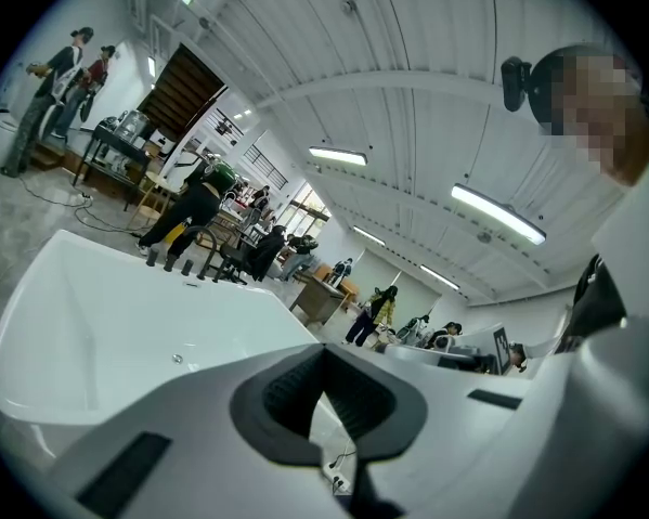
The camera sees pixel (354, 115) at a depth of 1.30 m.
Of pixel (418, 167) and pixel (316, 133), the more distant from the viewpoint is pixel (316, 133).
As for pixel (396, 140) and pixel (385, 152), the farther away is pixel (385, 152).
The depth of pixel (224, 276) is 1.48 m.
